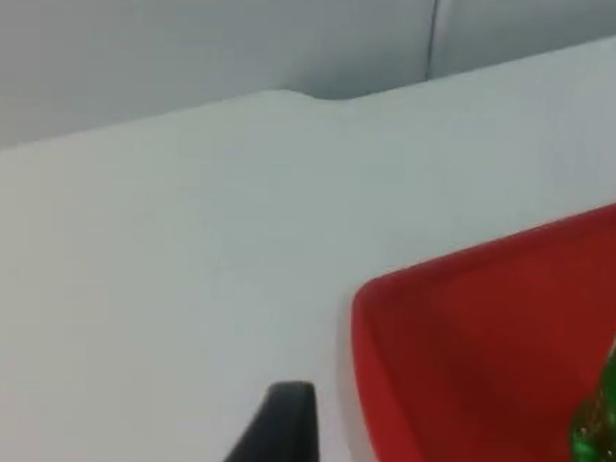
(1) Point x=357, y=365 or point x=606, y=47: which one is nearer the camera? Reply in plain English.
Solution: Point x=357, y=365, it seems.
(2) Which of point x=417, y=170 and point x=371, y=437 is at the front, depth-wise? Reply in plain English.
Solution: I'd say point x=371, y=437.
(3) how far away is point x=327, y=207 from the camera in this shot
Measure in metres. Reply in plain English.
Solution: The depth is 0.614 m.
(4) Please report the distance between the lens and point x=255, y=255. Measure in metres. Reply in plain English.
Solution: About 0.590 m from the camera.
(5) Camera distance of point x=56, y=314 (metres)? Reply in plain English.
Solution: Close to 0.565 m.
